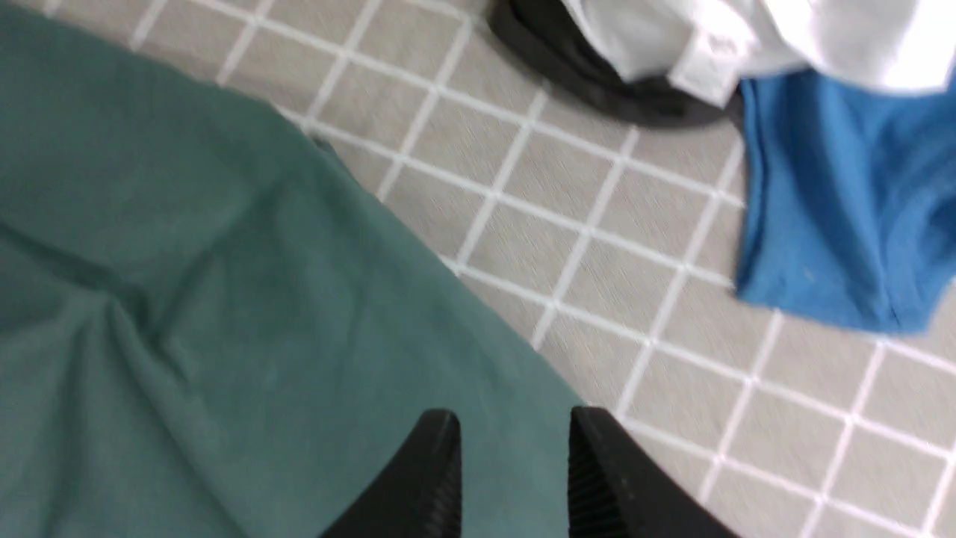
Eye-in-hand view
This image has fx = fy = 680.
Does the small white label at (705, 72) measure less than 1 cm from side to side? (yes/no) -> No.
